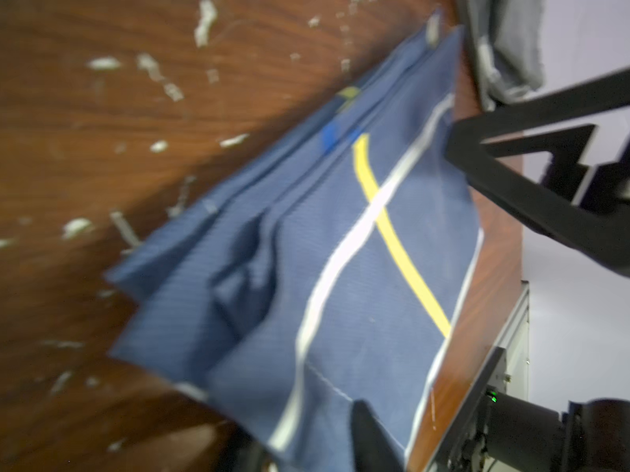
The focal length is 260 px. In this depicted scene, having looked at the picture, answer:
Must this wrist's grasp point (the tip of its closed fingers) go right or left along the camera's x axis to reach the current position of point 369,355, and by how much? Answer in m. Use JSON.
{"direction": "right", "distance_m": 0.027}

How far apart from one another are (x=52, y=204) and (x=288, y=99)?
0.262ft

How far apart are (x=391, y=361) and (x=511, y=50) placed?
254 mm

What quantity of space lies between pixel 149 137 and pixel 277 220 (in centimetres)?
4.2

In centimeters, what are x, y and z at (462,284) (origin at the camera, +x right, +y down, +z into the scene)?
(10.9, 3.3, 19.7)

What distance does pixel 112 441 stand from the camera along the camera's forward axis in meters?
0.068

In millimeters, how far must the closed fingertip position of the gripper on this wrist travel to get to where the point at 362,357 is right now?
33

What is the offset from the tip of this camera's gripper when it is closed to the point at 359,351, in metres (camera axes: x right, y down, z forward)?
(0.022, -0.004, 0.023)

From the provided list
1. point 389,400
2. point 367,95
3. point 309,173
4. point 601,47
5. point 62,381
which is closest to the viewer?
point 62,381

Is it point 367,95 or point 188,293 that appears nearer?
point 188,293

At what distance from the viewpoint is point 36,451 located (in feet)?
0.190

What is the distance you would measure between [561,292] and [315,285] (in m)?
0.553

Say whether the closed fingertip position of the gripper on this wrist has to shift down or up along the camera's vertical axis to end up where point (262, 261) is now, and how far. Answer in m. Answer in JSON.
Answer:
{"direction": "up", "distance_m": 0.045}

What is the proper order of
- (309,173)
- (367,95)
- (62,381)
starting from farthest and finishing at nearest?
(367,95)
(309,173)
(62,381)

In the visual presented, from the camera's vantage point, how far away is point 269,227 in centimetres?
8.4

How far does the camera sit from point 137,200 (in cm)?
7.1

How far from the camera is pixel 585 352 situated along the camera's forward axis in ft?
1.492

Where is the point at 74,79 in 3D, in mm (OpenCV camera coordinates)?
(-57, -35, 62)

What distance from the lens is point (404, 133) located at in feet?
0.436

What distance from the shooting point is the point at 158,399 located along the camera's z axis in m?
0.075

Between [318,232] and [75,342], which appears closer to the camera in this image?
[75,342]

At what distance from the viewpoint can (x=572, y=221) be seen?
9.6 centimetres

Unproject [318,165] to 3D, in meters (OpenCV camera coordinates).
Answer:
(0.001, -0.024, 0.097)

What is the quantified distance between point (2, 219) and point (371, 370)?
13.2 centimetres

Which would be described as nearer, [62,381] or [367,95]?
[62,381]

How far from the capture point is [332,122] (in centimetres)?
10.4

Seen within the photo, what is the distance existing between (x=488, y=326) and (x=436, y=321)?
8.44 inches
